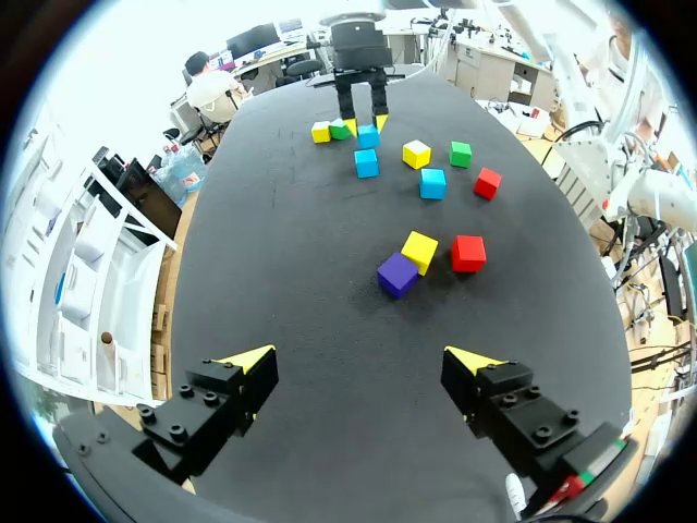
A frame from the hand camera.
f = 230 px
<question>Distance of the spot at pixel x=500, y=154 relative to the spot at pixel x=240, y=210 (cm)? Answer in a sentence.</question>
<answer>The straight-line distance between the spot at pixel x=240, y=210 and the spot at pixel x=500, y=154 is 46.7 cm.</answer>
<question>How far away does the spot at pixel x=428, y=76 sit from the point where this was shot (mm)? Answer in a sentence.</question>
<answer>Seen from the camera, the spot at pixel x=428, y=76 lies at a depth of 519 mm.</answer>
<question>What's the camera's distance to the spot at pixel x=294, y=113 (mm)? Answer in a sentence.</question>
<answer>Seen from the camera, the spot at pixel x=294, y=113 lies at a depth of 465 mm.</answer>
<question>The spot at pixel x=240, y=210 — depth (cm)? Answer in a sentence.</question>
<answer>The distance between the lens and the spot at pixel x=240, y=210 is 32.6 cm.</answer>
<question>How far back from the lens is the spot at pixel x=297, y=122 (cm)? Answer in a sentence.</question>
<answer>Relative to the camera, the spot at pixel x=297, y=122 sits at a depth of 43.7 cm.</answer>
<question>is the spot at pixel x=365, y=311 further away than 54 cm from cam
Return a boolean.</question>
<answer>false</answer>
